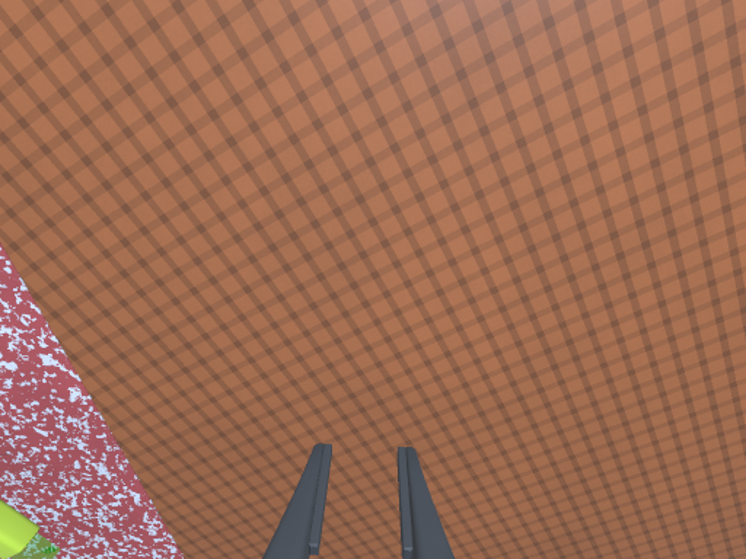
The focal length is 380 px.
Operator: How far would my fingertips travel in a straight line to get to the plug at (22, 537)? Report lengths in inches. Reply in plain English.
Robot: The gap between the jaw tips and the plug at (22, 537) is about 7 in.
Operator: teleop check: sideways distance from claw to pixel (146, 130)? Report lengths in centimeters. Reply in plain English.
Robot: Lining my fingers up with pixel (146, 130) takes a sideways move of 7 cm to the left.
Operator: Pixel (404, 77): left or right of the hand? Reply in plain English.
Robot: To center on pixel (404, 77), the arm must translate right.
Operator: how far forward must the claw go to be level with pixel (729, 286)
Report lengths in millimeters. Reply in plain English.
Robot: The forward offset of pixel (729, 286) from the gripper's fingertips along the approach axis is 36 mm.
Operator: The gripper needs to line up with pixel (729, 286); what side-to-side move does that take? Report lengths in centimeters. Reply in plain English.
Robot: The sideways correction needed to align the end effector with pixel (729, 286) is 13 cm to the right.
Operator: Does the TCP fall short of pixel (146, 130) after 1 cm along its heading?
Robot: yes
